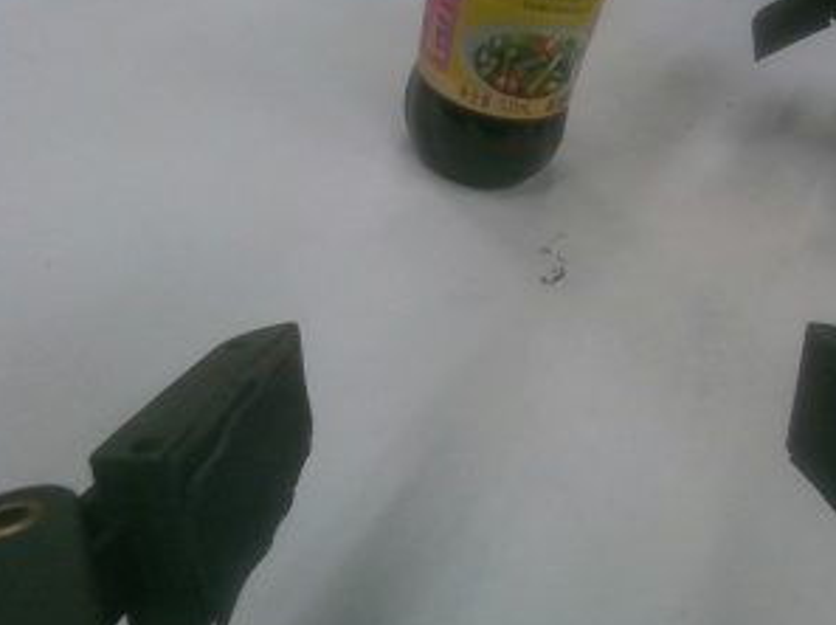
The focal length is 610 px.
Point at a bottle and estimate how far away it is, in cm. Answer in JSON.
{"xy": [508, 29], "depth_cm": 19.3}
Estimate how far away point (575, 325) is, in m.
0.21
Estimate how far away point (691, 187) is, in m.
0.28
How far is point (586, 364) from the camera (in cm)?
20.0
